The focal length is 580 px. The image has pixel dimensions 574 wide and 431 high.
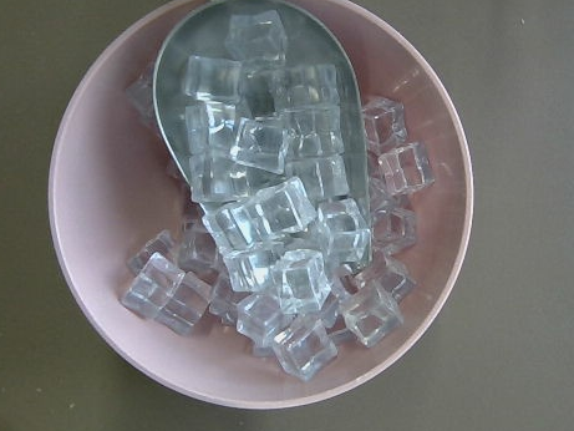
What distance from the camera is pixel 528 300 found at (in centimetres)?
35.2

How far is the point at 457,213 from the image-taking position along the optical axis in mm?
272

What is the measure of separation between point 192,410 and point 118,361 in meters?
0.056

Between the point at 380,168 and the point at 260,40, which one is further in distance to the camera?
the point at 380,168

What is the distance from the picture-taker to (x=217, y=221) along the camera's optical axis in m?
0.283

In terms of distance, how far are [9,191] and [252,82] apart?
19.7 centimetres

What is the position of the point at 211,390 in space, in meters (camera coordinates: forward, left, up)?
(0.279, 0.036, -0.083)

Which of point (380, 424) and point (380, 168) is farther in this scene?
point (380, 424)

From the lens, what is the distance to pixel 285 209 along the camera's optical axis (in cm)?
27.1

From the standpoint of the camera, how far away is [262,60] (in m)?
0.278

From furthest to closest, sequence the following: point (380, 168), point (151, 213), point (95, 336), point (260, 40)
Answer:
1. point (95, 336)
2. point (151, 213)
3. point (380, 168)
4. point (260, 40)

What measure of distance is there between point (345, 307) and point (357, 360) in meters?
0.027

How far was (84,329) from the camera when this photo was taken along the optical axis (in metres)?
0.379

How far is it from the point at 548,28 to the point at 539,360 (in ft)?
0.685

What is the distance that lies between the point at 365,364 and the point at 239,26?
171 mm

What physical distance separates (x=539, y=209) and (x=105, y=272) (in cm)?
25.8

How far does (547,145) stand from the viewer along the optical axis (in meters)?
0.350

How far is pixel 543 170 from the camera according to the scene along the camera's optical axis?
350 millimetres

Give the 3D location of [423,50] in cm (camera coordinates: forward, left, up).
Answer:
(35.6, -8.6, 10.4)

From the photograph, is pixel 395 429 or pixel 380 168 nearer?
pixel 380 168

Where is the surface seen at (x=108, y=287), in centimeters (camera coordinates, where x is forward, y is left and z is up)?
(30.0, 9.0, -3.6)

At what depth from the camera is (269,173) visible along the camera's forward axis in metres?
0.279

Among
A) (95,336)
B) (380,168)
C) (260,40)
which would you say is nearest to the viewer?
(260,40)
